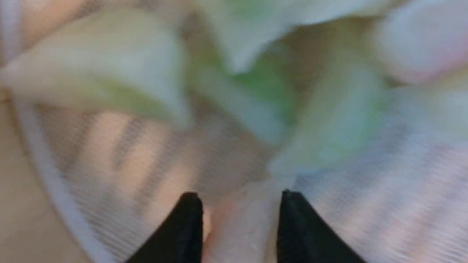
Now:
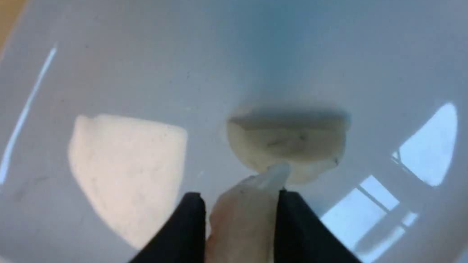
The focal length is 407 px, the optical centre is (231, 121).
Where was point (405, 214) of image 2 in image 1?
out of view
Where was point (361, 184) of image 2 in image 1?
out of view
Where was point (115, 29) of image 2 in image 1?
out of view
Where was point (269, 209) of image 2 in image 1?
moved
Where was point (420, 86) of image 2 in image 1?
out of view
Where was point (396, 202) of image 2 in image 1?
out of view
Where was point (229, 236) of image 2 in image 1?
moved
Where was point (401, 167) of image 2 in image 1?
out of view
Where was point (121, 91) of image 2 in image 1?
out of view
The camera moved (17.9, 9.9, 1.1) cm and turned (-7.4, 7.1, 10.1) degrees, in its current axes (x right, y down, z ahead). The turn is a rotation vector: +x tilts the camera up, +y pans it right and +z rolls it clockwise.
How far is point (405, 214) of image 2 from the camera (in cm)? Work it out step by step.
Same point in image 1: out of view, so can't triangulate
Estimated depth ≈ 21.6 cm
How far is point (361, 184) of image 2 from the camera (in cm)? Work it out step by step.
Same point in image 1: out of view, so can't triangulate
Estimated depth ≈ 20.7 cm
